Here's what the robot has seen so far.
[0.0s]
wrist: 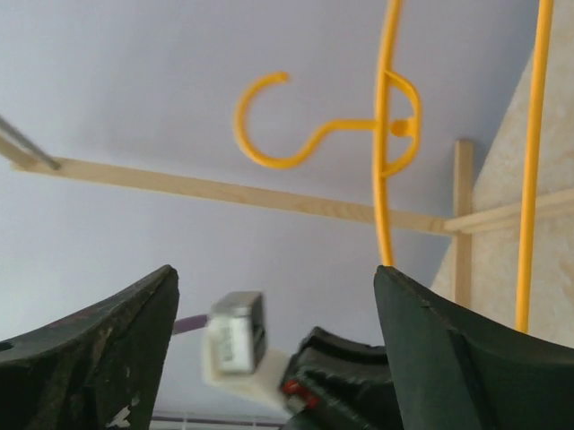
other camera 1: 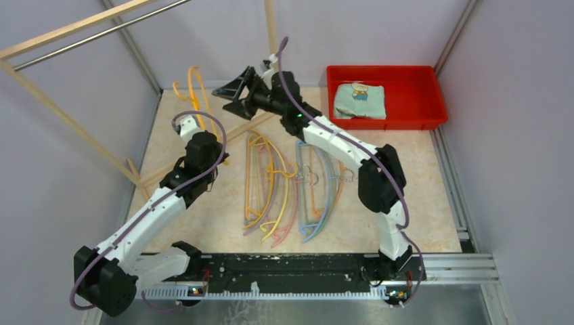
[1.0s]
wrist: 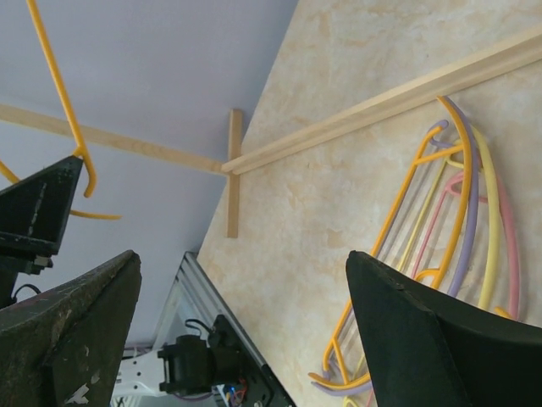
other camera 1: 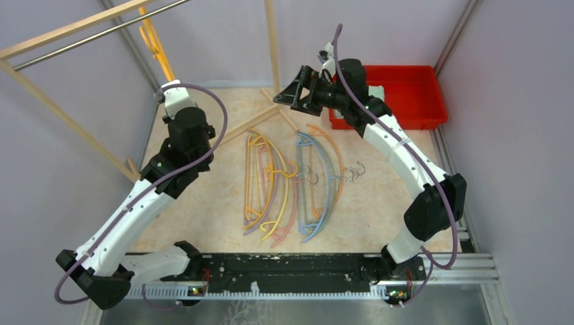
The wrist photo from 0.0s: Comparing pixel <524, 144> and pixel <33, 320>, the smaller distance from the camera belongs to pixel <524, 144>.
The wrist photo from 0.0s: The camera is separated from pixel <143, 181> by 47.9 cm.
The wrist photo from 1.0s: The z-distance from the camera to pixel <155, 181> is 75.3 cm.
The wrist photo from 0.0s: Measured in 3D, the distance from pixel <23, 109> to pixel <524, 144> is 64.6 cm.
